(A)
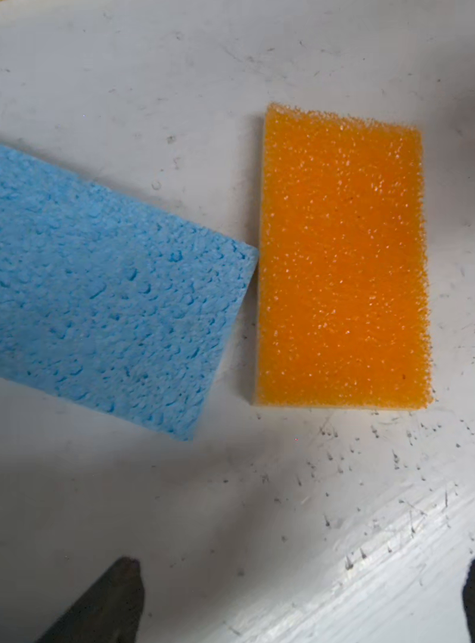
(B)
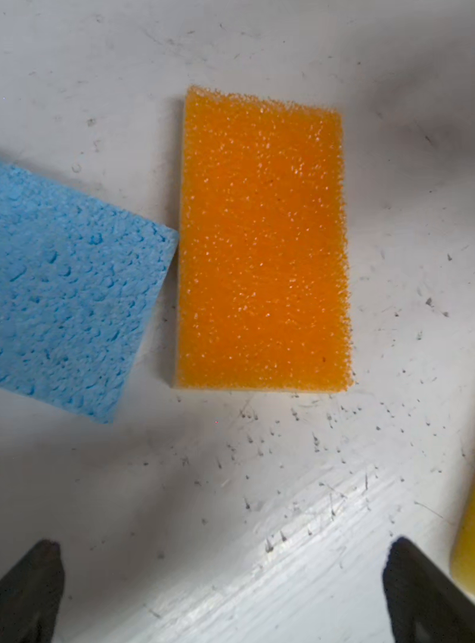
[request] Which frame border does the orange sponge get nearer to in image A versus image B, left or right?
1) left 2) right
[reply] 2
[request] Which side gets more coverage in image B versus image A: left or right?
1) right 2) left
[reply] 1
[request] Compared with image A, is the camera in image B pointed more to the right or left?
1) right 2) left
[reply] 1
